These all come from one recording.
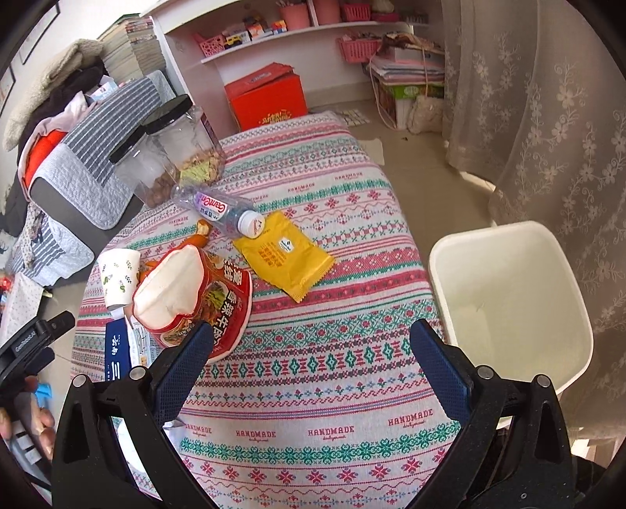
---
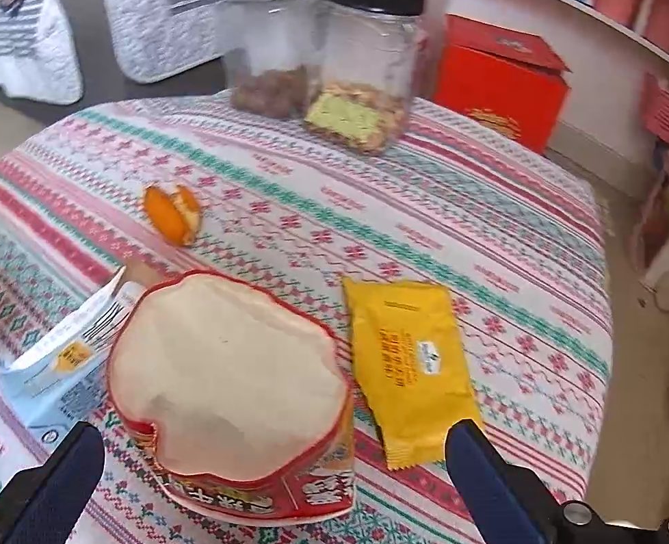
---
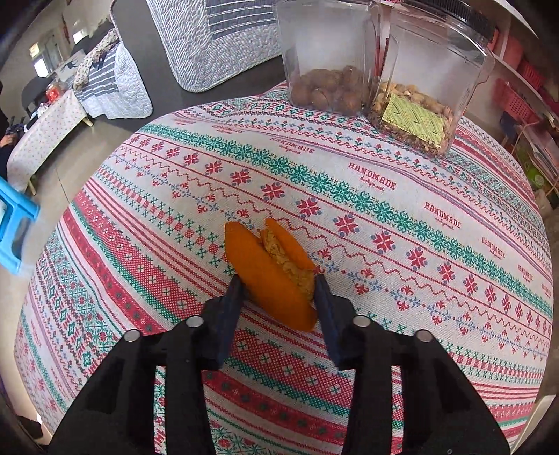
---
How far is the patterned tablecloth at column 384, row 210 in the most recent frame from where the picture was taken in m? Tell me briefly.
Depth: 0.143 meters.

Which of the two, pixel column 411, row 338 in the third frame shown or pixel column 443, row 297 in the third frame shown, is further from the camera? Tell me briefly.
It would be pixel column 443, row 297 in the third frame shown.

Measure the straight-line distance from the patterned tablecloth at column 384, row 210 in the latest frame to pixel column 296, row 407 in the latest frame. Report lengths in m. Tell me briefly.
Estimated: 0.140 meters.

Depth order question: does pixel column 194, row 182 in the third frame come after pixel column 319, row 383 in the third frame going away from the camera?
Yes.

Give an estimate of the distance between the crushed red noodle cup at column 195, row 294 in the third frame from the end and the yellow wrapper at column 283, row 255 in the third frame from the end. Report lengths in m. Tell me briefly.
Just about 0.119 meters.

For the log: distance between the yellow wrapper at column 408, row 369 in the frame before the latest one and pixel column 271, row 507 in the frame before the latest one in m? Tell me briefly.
Close to 0.116 meters.

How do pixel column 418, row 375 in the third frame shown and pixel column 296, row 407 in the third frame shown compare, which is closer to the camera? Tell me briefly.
Pixel column 418, row 375 in the third frame shown is closer to the camera.

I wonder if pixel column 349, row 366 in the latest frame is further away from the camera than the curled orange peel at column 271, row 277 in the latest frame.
No.

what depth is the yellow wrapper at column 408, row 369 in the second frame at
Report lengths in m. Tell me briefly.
0.242 meters.

